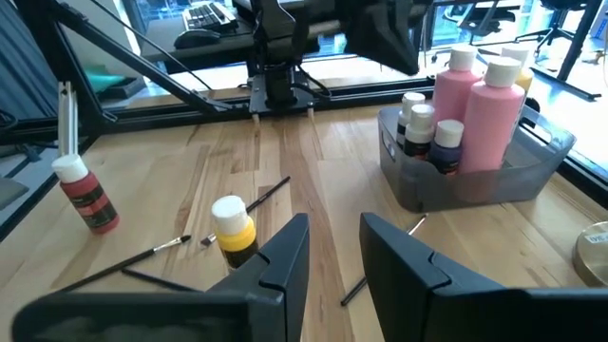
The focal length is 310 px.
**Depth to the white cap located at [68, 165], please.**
32.5 centimetres

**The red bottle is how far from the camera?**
33.6 centimetres

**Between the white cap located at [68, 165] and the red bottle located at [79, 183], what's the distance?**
2.3 centimetres

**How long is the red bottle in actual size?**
10.1 centimetres

